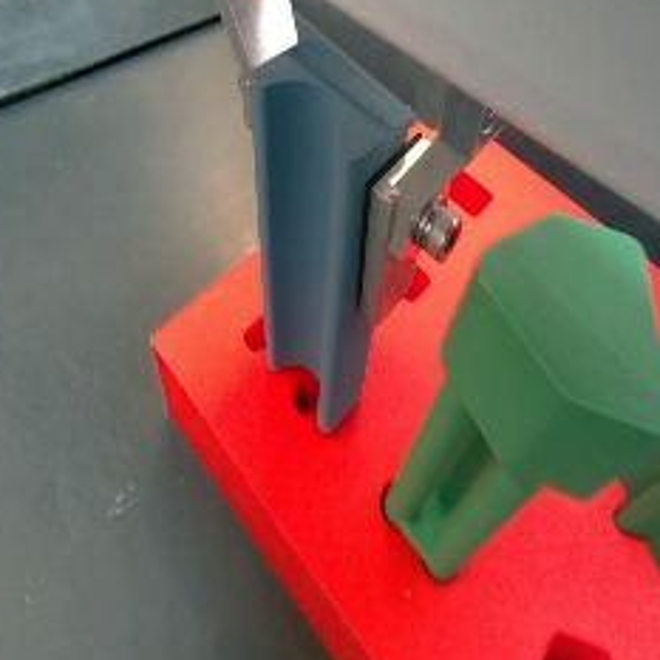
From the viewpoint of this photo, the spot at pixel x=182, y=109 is 14 inches away.
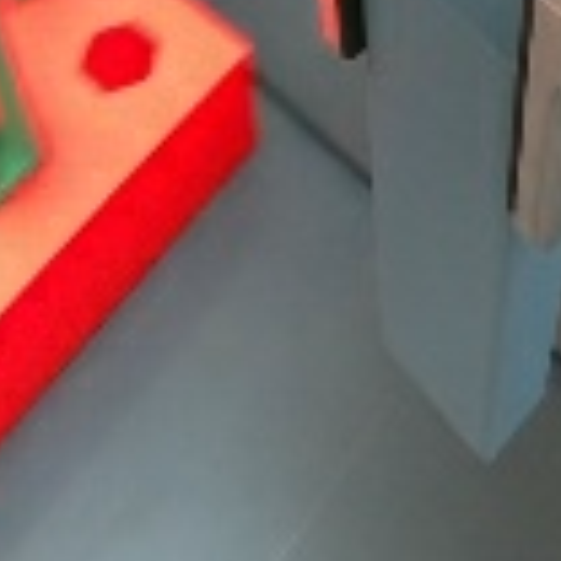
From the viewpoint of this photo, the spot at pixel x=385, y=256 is 7 inches away.
